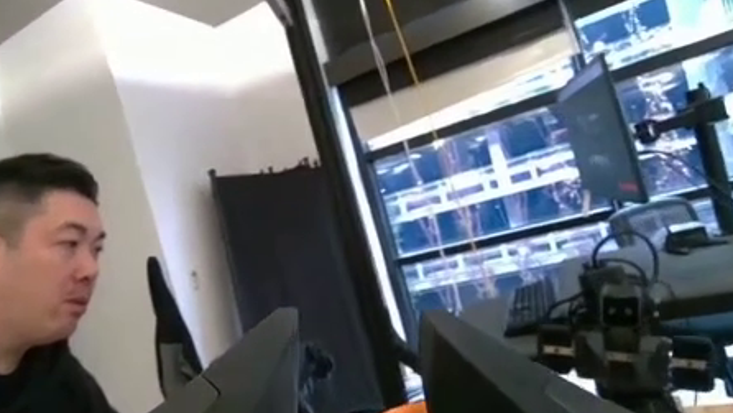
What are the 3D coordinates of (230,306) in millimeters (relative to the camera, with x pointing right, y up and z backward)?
(-938, -692, -3575)

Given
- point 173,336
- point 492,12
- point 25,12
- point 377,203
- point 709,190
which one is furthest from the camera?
point 377,203

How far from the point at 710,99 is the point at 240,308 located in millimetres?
2814

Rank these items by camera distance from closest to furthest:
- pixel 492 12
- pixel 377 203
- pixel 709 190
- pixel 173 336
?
pixel 709 190 < pixel 173 336 < pixel 492 12 < pixel 377 203

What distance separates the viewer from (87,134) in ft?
10.959

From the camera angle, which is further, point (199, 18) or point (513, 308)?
point (199, 18)

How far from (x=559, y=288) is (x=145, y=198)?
8.366 feet

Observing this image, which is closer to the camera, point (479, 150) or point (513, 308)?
point (513, 308)

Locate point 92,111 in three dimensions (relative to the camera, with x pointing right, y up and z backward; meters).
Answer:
(-1.776, 0.620, -3.331)

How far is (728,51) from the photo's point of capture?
3.647 metres

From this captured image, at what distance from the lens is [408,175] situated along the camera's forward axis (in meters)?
4.497

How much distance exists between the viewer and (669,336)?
0.664 m

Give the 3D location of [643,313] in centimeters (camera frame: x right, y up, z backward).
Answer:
(33.9, -13.3, -68.6)

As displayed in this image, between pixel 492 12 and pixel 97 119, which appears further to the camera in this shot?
pixel 492 12

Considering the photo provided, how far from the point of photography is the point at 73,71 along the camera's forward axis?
11.050 ft

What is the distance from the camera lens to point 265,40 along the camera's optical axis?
430.4 centimetres

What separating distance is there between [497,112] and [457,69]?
45.1cm

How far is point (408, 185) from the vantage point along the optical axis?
14.803 ft

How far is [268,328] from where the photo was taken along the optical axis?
0.292 feet

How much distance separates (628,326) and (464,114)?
3.700m

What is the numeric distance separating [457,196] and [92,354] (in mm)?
2916

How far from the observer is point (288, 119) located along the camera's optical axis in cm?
422.2

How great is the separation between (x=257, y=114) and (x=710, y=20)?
10.290 feet
